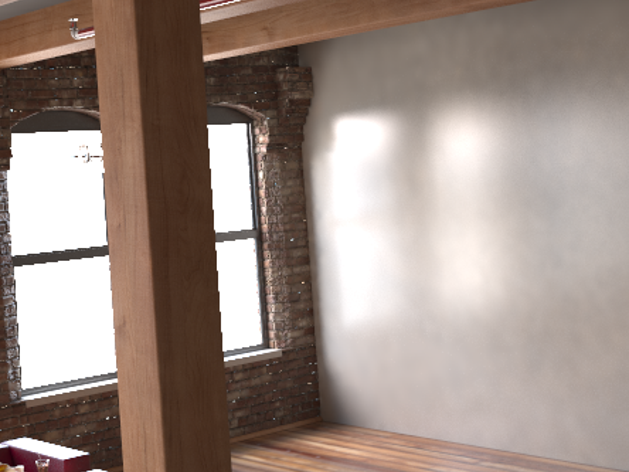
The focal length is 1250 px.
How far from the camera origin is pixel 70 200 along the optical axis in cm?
991

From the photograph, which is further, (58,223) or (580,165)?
(58,223)

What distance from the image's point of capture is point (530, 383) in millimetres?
9389

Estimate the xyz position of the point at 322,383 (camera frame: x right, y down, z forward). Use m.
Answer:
(0.07, 1.29, 11.25)

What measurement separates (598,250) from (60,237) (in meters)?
4.11

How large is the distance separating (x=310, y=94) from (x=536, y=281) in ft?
9.36

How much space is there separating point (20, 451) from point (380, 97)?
4.08 meters

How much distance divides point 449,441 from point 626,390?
1835 millimetres

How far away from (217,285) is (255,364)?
6.19 meters

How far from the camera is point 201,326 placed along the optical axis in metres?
4.68

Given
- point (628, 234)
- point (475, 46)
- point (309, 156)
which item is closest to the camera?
point (628, 234)

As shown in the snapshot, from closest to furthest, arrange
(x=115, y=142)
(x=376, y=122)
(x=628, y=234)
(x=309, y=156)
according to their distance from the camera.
(x=115, y=142) → (x=628, y=234) → (x=376, y=122) → (x=309, y=156)

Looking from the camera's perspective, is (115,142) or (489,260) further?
(489,260)

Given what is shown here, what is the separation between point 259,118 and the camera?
10941 millimetres

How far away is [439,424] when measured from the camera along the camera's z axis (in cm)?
1017

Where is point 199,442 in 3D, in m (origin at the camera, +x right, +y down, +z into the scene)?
(-0.42, 0.75, 4.67)

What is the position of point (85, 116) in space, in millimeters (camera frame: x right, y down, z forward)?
(-1813, -946, 9956)

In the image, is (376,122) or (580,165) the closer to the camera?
(580,165)

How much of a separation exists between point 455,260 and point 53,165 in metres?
3.23

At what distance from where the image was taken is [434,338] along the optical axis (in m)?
10.1

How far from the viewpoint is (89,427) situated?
982 centimetres

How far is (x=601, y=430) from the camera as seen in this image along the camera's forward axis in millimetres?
8932

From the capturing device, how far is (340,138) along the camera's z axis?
35.3 ft
